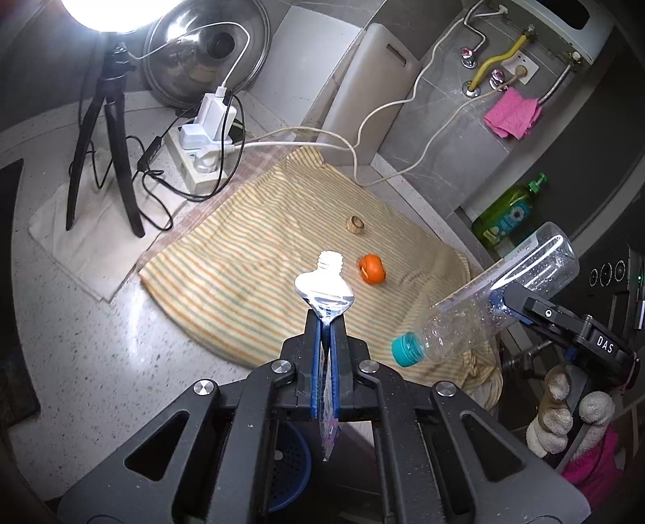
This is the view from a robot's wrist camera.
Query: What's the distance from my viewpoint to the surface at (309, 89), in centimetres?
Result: 43.4 cm.
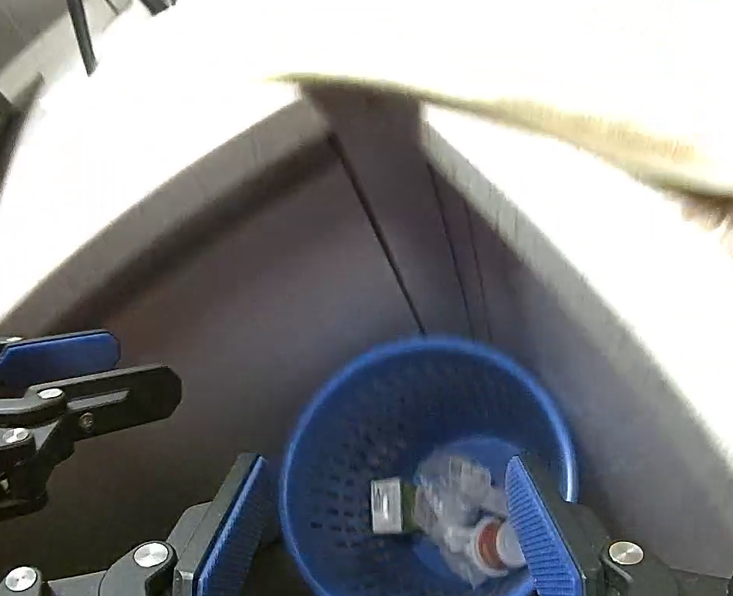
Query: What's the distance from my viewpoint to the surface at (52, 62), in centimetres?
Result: 45.1 cm.
